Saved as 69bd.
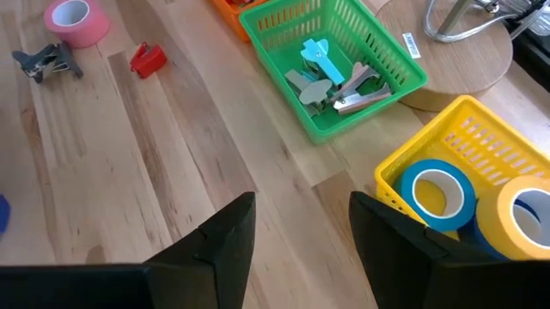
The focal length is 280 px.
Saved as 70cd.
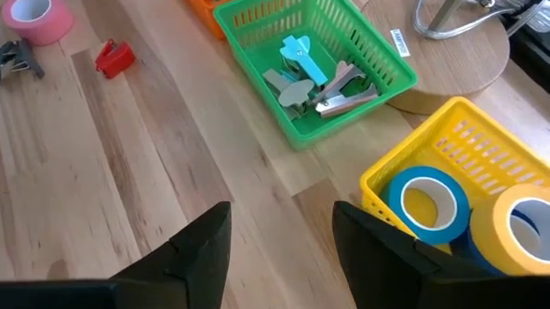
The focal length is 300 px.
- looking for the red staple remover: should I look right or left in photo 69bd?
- left
